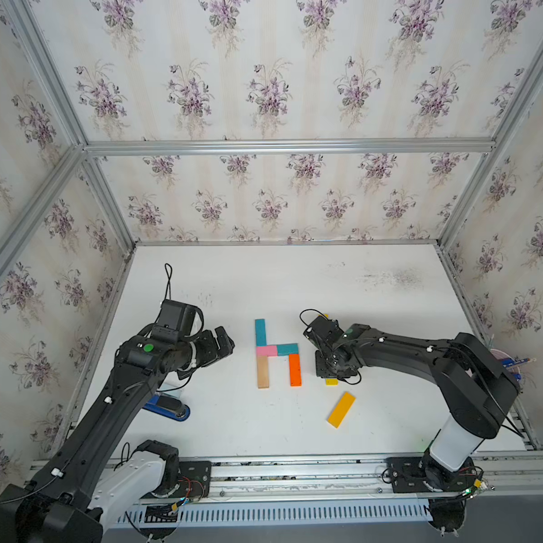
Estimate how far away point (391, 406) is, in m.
0.854
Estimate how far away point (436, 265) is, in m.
1.180
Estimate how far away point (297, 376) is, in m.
0.903
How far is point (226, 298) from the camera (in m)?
1.075
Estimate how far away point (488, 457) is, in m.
0.789
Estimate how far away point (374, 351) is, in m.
0.604
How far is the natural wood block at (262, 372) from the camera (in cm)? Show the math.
Actual span ~ 9.1 cm
Edges: (262, 355), (262, 388)
Span in pixels = 388 - 355 = 33 px
Focal length ~ 330 px
Distance = focal length * actual span / span in pixels = 330 * 9.1 / 33 = 91.0 cm
